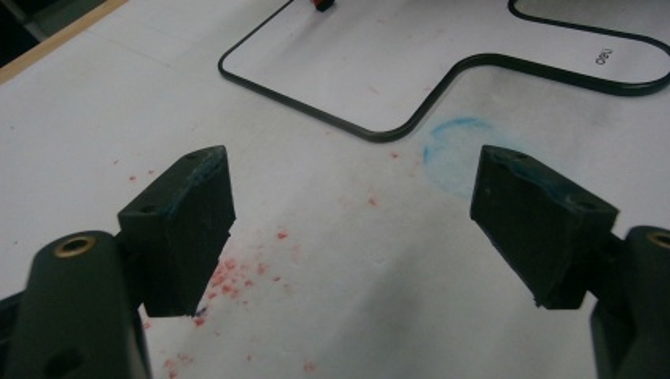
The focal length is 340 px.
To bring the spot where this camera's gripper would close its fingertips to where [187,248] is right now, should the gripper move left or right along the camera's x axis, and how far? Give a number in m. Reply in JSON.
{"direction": "left", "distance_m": 0.040}

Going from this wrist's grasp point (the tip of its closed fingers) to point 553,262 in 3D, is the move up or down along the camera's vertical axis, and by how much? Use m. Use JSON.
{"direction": "down", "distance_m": 0.021}

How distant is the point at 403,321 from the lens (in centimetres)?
13.0

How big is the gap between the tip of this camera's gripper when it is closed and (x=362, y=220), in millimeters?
54

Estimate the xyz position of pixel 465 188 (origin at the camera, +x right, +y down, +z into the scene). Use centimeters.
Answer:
(5.9, -0.1, 15.6)

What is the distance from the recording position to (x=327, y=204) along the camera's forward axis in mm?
166

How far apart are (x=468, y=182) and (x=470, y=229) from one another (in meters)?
0.024

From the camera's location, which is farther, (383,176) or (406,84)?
(406,84)

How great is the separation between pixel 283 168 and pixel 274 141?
22mm

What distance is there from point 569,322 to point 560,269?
59mm

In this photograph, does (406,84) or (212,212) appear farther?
(406,84)

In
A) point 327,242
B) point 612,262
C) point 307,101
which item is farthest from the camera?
point 307,101

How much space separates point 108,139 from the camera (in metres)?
0.233

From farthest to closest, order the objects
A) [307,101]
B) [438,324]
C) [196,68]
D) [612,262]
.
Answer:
[196,68], [307,101], [438,324], [612,262]

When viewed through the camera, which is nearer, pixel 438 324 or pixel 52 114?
pixel 438 324

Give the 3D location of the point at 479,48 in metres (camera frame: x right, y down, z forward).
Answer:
(0.085, -0.083, 0.200)

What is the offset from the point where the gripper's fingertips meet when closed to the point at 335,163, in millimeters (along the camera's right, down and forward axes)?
(-4, -9, 72)

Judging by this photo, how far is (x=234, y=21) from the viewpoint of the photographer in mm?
289

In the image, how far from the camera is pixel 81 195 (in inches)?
8.14

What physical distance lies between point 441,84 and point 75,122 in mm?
261

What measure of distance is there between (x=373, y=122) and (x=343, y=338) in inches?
4.32

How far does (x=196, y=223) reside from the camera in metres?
0.087

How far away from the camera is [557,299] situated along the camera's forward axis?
8.0 centimetres

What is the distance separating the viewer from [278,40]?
0.251 metres

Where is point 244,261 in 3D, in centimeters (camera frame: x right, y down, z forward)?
(-4.2, 3.3, 15.8)

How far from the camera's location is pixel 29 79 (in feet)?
1.007

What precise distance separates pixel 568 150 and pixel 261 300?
0.153 meters
